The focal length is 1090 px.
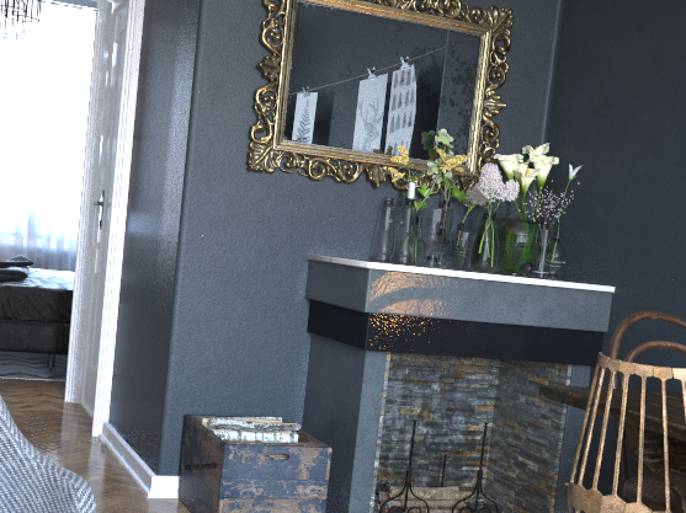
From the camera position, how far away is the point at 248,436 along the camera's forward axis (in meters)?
3.75

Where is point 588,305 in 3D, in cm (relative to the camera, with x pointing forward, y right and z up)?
(403, 90, -18)

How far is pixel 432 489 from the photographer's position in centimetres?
418

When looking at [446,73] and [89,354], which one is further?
[89,354]

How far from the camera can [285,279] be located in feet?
13.9

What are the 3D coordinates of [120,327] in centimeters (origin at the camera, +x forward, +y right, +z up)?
(501, -103, -33)

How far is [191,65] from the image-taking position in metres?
4.11

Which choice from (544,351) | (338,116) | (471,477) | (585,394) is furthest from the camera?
(471,477)

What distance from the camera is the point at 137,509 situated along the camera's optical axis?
3.84 metres

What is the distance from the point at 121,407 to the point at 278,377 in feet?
3.19

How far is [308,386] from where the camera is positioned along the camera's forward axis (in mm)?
4248

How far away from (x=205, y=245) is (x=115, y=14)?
2290 millimetres

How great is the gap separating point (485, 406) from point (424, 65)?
1409mm

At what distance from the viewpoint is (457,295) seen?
150 inches

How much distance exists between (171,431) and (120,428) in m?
0.82

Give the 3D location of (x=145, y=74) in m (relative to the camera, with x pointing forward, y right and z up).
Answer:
(4.91, -0.87, 0.80)

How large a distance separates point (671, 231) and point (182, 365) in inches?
72.0

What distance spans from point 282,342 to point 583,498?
211 centimetres

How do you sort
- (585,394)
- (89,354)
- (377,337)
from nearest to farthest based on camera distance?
1. (585,394)
2. (377,337)
3. (89,354)

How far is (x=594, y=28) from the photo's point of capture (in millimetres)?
4367

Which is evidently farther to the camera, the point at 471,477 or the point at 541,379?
the point at 471,477

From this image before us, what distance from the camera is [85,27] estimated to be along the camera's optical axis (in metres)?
9.42

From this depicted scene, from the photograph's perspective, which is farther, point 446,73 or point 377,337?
point 446,73
